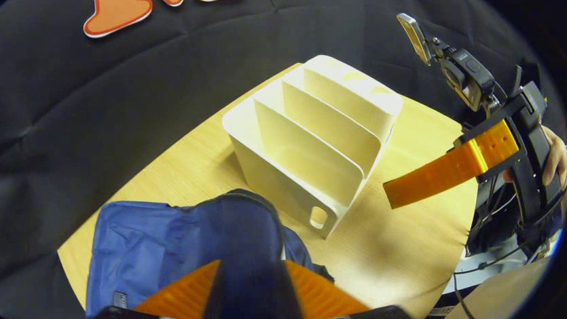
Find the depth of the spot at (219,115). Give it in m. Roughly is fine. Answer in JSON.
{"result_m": 0.62}
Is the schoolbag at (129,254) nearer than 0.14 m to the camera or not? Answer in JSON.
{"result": false}
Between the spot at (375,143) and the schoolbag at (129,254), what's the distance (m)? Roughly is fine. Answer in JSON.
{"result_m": 0.48}
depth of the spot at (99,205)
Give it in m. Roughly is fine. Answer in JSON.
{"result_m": 0.40}
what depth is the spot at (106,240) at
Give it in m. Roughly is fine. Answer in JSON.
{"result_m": 0.25}
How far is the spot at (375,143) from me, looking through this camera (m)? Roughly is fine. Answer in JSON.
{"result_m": 0.37}
